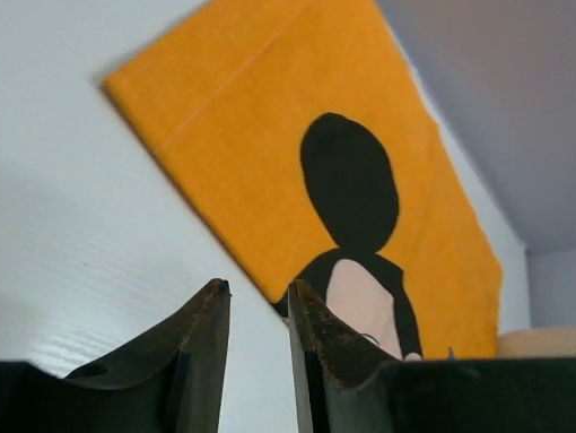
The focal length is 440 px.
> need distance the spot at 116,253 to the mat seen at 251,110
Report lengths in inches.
Approximately 5.9 in
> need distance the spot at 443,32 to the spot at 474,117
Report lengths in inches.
Approximately 6.4 in
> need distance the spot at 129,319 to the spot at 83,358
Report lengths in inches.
Approximately 1.1 in
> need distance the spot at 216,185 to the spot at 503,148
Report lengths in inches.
Approximately 24.7 in
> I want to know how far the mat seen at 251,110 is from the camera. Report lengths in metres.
Approximately 0.313 m
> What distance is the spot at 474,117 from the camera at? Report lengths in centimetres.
Approximately 70.2 cm
